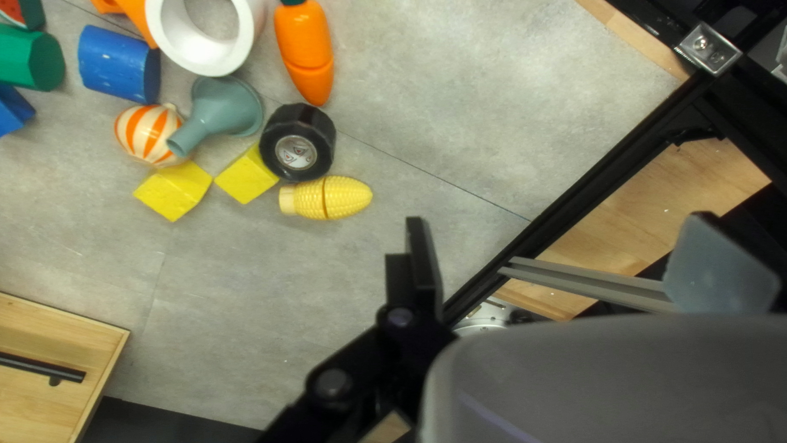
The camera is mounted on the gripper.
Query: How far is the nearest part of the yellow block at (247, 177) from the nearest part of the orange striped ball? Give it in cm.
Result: 3
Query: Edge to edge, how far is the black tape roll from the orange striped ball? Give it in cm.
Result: 5
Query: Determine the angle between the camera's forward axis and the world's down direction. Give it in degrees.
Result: 43
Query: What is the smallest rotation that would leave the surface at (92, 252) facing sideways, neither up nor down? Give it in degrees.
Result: 90
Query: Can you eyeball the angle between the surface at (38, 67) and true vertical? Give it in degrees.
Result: 1
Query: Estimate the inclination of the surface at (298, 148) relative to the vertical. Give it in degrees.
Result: 77
